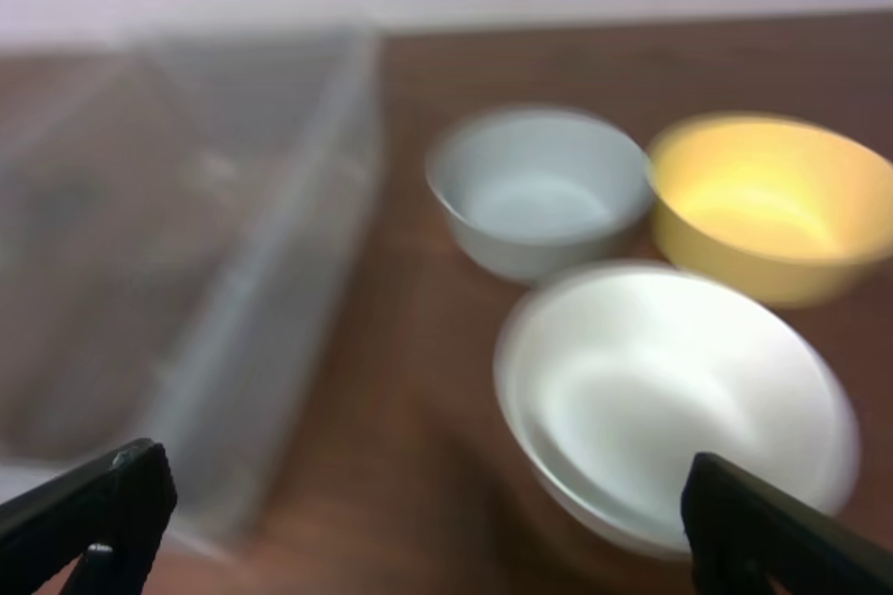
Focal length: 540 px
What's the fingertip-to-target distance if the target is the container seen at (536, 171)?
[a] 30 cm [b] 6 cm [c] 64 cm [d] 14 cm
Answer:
a
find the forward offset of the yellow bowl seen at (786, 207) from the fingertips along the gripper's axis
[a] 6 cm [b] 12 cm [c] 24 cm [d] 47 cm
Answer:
c
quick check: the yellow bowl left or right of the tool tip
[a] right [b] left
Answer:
a
